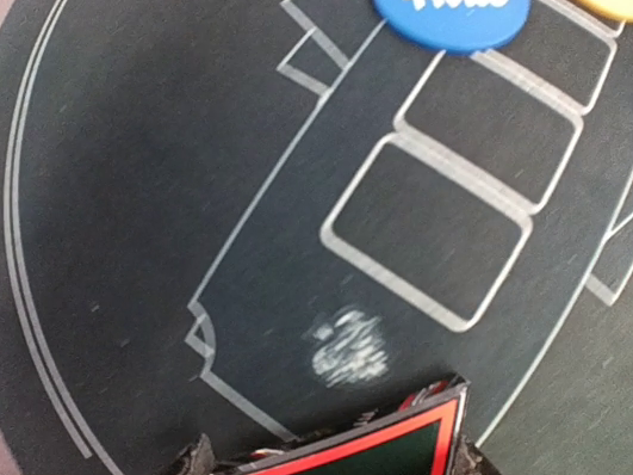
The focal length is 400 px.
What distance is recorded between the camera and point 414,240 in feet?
0.326

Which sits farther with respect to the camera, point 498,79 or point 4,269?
point 4,269

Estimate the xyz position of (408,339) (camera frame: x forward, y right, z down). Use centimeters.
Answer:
(9.7, 2.3, 2.5)

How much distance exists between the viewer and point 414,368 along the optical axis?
9.5 centimetres

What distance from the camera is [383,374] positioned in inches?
3.81

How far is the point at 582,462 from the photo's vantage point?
83 mm

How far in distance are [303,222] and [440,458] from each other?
0.225 feet

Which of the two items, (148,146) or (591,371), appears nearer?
(591,371)

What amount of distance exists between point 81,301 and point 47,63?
0.104 m

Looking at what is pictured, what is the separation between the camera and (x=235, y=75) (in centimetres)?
11.5

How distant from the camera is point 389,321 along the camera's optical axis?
0.098 m

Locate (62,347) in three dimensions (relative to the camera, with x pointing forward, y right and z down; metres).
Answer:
(0.116, -0.088, 0.037)

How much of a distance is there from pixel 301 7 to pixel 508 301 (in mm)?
106

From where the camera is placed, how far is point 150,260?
11.2 cm

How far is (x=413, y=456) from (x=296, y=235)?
6.2 centimetres

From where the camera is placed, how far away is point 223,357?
105 millimetres

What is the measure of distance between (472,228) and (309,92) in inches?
2.29

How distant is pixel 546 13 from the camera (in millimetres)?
99

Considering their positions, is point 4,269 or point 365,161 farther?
point 4,269

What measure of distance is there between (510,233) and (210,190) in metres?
0.082

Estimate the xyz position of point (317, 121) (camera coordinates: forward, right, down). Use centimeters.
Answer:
(10.8, 0.0, -3.2)
